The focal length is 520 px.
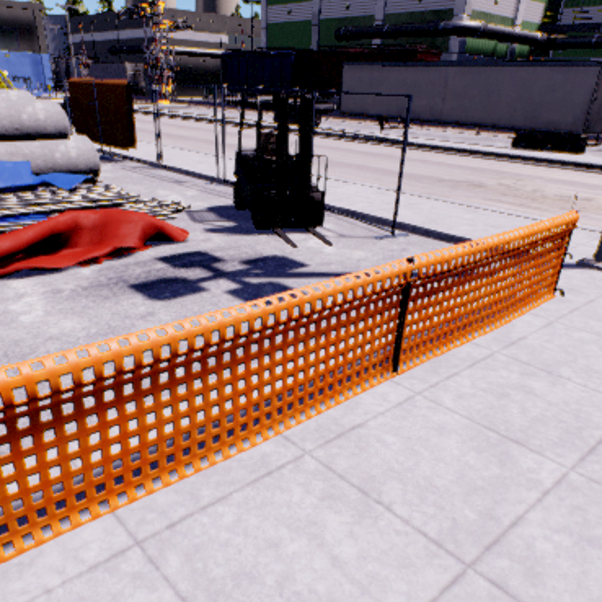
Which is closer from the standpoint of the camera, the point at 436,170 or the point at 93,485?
the point at 93,485

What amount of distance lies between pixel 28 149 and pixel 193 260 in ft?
23.9

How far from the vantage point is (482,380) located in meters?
4.51

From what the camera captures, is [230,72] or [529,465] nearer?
[529,465]

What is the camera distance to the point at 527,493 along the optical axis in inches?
125

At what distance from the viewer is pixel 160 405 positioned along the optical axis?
2.94 m

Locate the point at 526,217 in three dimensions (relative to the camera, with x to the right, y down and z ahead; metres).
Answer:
(4.55, -1.60, 11.01)

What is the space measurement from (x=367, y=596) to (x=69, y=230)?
707 centimetres

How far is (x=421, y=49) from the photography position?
1646 inches

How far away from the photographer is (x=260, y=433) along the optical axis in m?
3.64

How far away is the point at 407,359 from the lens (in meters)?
4.65

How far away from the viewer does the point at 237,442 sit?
342cm

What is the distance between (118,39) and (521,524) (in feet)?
311

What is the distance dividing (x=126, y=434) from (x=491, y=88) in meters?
28.4

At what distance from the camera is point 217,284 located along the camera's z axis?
697 centimetres

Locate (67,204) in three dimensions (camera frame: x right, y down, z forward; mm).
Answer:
(-4218, -1662, 9652)

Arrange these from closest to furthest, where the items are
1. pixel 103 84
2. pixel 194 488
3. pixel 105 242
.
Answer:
1. pixel 194 488
2. pixel 105 242
3. pixel 103 84

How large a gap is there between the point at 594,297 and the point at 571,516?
14.4 ft

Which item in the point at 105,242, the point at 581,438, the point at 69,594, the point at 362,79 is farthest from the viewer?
the point at 362,79

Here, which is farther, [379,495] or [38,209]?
[38,209]

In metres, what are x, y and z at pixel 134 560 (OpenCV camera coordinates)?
(-0.87, 1.35, 2.54)

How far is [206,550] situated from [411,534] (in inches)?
45.1

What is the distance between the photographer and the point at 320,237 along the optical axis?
916cm
